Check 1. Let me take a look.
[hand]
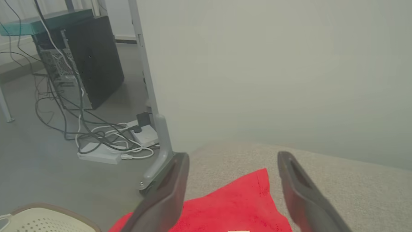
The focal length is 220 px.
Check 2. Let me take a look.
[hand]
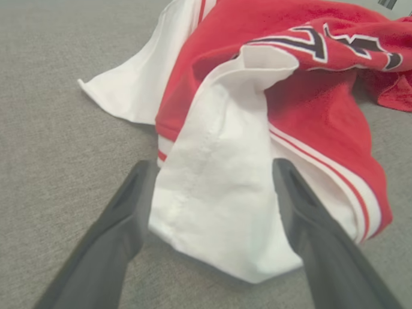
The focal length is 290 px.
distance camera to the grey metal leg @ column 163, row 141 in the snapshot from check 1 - 85 cm
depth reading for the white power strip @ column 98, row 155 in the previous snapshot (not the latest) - 101 cm
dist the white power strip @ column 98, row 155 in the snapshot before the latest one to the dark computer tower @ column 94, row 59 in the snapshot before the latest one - 69 cm
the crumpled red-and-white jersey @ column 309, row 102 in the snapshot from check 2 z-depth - 19 cm
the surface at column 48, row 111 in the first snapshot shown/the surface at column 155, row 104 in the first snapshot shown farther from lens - the surface at column 48, row 111 in the first snapshot shown
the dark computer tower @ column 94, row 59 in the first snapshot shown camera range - 145 cm
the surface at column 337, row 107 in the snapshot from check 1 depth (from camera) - 57 cm
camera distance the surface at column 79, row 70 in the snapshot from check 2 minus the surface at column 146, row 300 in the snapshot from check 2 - 9 cm
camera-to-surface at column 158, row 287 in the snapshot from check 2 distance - 15 cm
